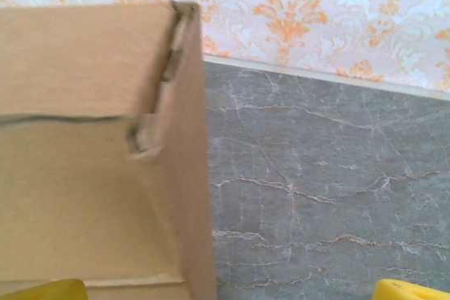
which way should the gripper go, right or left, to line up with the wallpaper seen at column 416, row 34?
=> right
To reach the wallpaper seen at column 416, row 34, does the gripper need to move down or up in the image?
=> up
